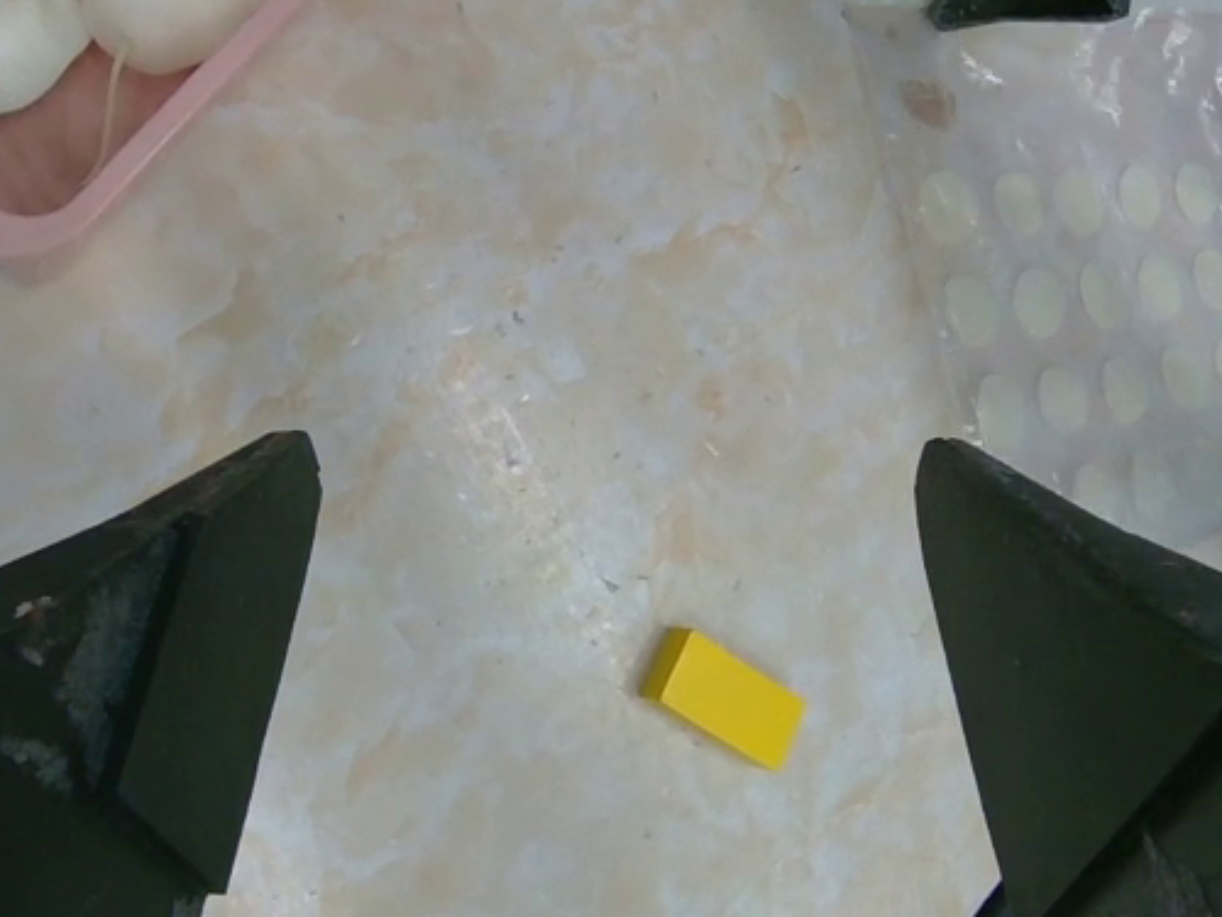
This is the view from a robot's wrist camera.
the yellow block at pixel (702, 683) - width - 2.4 centimetres
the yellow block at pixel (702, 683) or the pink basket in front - the pink basket
